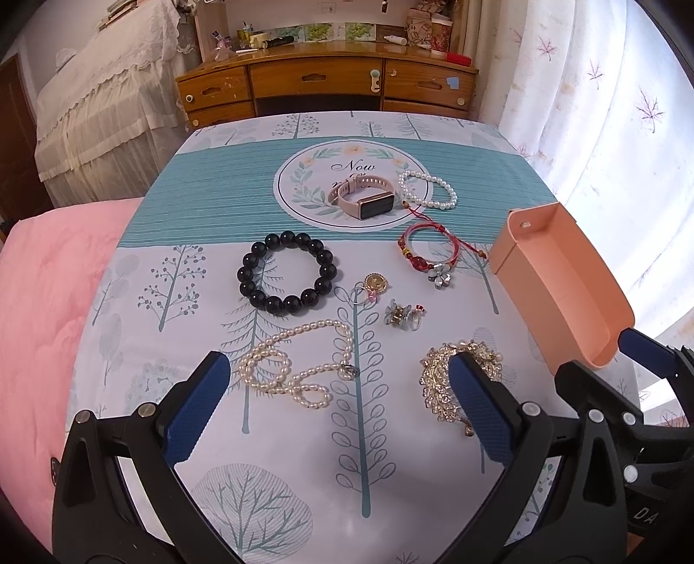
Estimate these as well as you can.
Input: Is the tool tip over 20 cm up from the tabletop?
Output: No
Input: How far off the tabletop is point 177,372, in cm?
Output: Point 177,372 is 0.0 cm above the tabletop.
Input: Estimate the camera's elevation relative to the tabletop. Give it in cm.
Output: The camera is 19.9 cm above the tabletop.
